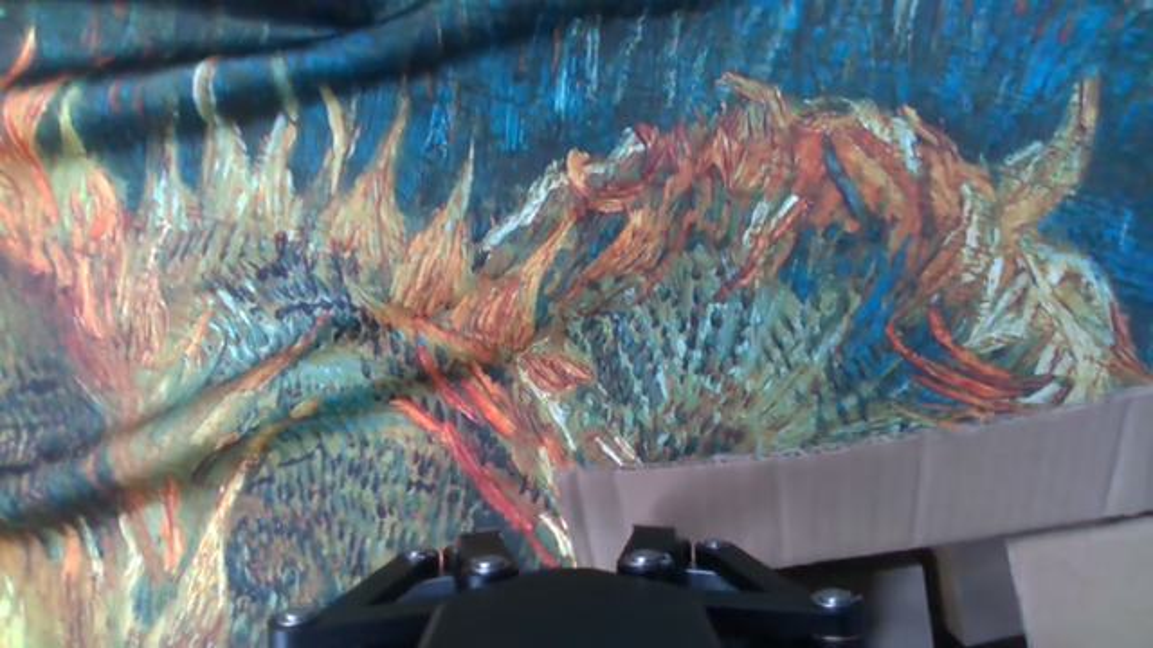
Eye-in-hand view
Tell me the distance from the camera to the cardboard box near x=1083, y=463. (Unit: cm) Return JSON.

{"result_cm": 24.1}

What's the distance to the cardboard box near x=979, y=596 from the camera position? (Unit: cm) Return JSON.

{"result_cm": 32.2}

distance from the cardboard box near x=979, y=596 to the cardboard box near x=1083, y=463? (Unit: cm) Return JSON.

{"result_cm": 11.2}

